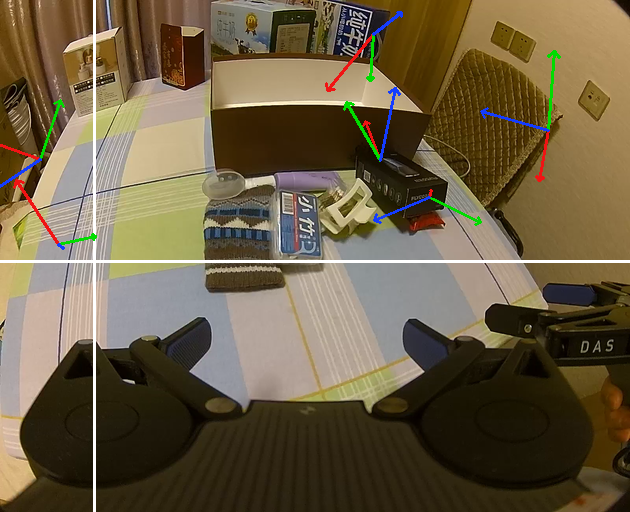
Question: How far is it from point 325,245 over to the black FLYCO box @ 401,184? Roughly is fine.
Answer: About 5 inches

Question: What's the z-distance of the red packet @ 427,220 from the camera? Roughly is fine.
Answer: About 16 inches

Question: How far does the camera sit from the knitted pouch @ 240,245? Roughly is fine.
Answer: About 13 inches

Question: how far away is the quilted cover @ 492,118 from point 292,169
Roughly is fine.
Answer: About 30 inches

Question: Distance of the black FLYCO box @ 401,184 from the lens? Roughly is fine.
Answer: About 14 inches

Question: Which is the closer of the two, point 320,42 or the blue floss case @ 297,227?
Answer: The blue floss case @ 297,227

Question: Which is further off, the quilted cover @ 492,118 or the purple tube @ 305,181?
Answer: The quilted cover

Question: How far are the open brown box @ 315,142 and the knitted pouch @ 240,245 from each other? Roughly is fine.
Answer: About 8 inches

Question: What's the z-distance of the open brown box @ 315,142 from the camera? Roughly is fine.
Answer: About 16 inches

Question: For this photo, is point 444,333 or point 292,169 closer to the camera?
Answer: Point 444,333

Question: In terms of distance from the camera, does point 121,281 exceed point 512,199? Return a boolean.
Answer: False

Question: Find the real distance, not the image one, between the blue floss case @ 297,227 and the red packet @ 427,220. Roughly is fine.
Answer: About 8 inches

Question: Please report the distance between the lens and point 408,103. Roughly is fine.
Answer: About 18 inches

